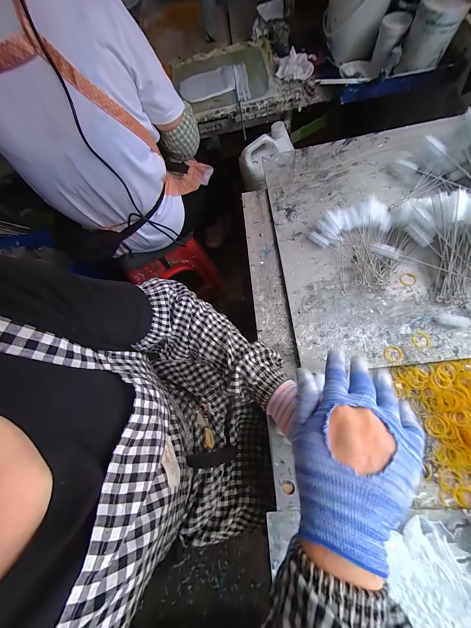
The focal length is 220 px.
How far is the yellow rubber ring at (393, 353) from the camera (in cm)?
41.2
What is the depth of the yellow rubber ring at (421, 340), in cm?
40.9
